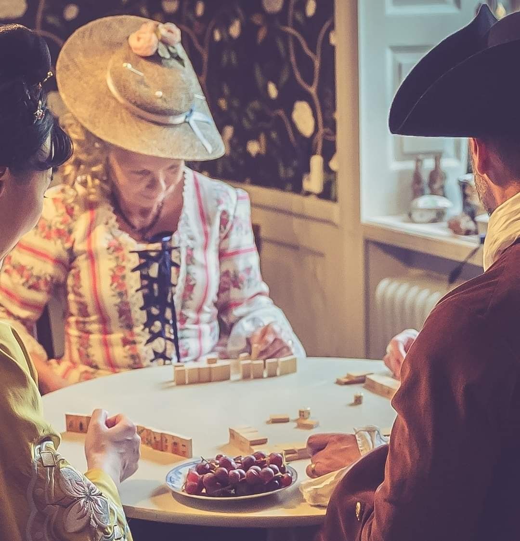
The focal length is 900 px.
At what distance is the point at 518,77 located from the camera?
3.62ft

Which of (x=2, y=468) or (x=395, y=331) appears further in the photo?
(x=395, y=331)

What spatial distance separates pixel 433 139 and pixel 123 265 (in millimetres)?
1277

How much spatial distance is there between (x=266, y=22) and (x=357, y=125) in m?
0.77

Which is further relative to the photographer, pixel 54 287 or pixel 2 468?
pixel 54 287

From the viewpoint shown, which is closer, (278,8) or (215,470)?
(215,470)

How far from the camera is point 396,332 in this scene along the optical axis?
302cm

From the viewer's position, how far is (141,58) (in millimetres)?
2344

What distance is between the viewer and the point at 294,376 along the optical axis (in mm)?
2125

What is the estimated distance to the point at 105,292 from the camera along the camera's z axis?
238 cm

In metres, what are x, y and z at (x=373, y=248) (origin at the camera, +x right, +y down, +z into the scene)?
(0.39, -0.08, 3.11)

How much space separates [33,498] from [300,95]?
96.6 inches

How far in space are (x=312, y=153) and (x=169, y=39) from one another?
110 centimetres

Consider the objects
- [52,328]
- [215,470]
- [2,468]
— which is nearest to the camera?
[2,468]

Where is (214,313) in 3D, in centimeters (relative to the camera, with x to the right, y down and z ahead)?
(-13, 12, 255)

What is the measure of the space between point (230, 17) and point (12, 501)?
2.96 metres

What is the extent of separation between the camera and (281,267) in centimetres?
364

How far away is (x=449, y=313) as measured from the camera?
3.58ft

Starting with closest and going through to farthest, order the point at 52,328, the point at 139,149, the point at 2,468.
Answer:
the point at 2,468 → the point at 139,149 → the point at 52,328

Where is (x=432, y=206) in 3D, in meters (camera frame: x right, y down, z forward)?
(0.56, -0.21, 2.96)

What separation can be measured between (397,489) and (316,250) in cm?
228

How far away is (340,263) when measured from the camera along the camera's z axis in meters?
3.25

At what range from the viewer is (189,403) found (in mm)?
1950
